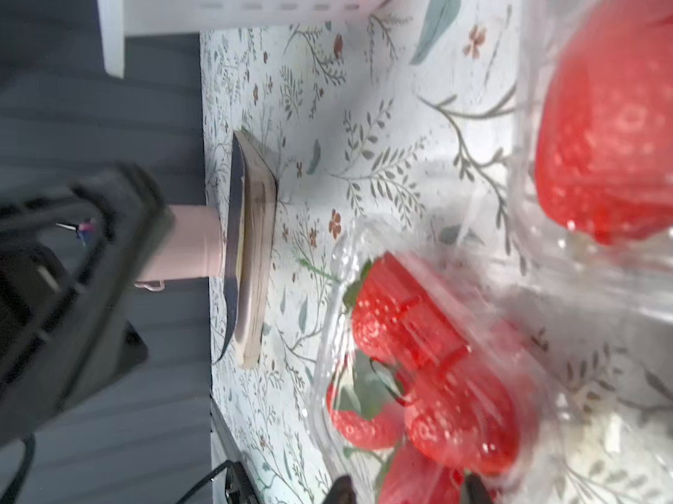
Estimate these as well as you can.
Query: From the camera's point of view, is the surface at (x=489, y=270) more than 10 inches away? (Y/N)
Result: N.
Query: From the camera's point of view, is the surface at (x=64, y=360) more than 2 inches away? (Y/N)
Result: Y.
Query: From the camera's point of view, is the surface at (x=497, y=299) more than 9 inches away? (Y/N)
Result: N.
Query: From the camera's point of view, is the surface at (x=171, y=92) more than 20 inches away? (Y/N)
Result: Y.
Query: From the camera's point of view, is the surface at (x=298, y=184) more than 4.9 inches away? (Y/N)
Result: Y.
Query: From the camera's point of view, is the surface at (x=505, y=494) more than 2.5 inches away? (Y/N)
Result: Y.
